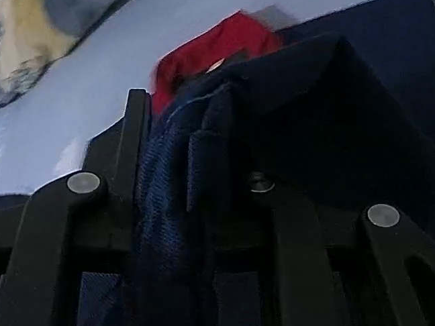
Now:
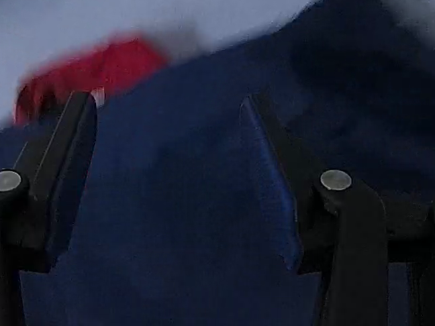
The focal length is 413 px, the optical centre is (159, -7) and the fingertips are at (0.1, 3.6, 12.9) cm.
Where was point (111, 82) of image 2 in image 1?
[226, 54]
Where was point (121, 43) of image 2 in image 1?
[230, 23]
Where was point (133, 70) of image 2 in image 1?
[242, 40]
